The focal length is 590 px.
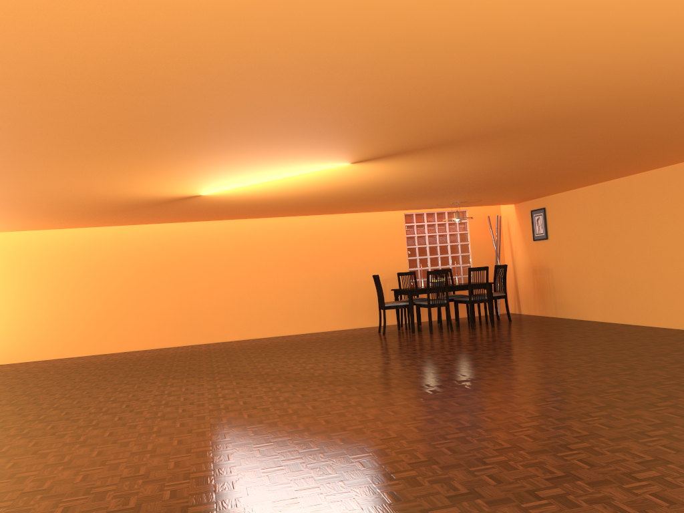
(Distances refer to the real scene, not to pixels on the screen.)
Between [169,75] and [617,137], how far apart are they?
3435 mm

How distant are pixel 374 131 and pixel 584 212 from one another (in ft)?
16.2

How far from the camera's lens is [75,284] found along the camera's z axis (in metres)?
8.11

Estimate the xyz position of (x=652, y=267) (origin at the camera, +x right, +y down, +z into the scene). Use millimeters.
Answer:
(3418, 121, 6511)

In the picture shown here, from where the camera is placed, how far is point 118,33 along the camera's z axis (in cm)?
194

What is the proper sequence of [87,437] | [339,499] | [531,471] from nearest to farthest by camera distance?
[339,499]
[531,471]
[87,437]

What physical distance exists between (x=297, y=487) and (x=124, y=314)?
645 centimetres

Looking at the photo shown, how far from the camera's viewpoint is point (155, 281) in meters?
8.36

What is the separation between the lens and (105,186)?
4.81 meters

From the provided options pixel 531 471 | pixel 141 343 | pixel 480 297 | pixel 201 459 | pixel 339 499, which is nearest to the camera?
pixel 339 499

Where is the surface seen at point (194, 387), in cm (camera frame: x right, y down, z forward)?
(-124, 110, 498)

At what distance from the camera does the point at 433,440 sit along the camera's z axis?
296 cm

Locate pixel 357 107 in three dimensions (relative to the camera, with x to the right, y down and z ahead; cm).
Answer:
(8, -77, 306)

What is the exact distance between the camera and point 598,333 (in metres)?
6.36

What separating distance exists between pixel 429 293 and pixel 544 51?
5324mm

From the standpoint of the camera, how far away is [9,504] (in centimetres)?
252

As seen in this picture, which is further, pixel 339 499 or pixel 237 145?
pixel 237 145

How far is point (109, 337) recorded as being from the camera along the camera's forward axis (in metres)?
8.18

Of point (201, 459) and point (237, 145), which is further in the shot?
point (237, 145)

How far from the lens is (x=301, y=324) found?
8813 millimetres

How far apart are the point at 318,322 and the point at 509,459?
6.37 metres

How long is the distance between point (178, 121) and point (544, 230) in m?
6.58

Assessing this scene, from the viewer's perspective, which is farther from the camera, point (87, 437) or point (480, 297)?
point (480, 297)
